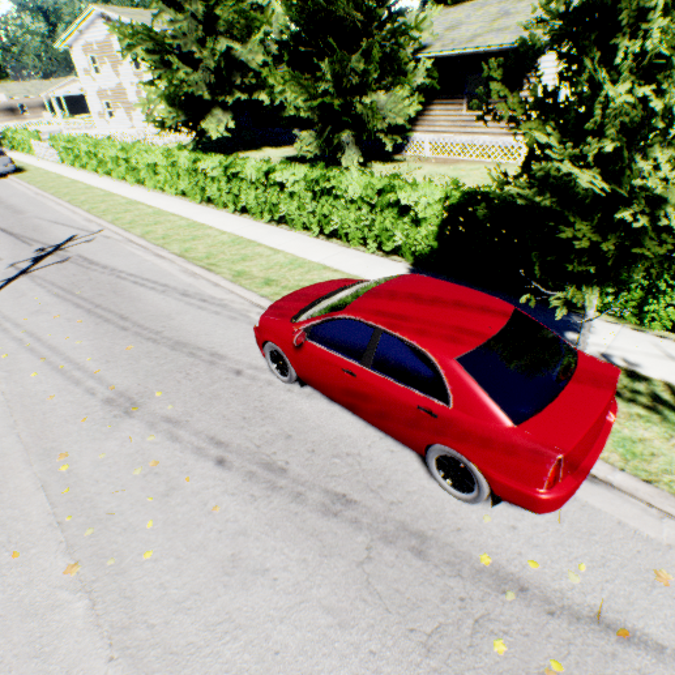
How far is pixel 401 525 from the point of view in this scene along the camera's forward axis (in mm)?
4384

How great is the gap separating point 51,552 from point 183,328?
4.39m

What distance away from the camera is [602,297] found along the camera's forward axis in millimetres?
6841

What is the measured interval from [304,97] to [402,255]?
37.2 ft

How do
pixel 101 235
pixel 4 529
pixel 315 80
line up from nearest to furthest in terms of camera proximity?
pixel 4 529 → pixel 101 235 → pixel 315 80

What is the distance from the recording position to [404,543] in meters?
4.22

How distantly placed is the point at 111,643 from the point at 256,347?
14.4 feet

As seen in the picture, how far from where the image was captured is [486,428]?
12.9ft

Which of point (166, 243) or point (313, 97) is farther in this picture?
point (313, 97)

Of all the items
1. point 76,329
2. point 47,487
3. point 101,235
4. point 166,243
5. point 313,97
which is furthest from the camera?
point 313,97

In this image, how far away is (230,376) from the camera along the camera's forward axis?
6.70m

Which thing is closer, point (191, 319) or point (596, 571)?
point (596, 571)

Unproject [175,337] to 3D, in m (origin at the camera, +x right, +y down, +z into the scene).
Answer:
(-3.03, -0.02, 7.84)

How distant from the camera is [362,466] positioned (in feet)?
16.5

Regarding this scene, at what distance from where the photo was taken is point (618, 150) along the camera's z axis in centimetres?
374

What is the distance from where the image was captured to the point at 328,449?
17.4ft

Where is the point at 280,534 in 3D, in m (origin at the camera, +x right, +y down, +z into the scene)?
(-0.59, 2.01, 4.40)

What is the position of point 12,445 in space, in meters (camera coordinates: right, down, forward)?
(-4.42, 1.46, 5.78)

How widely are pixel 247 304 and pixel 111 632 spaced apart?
5.94 meters

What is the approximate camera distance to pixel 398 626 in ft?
11.9

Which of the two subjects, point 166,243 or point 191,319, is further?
point 166,243

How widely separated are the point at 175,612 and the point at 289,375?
10.2 ft

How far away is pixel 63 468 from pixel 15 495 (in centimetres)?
53
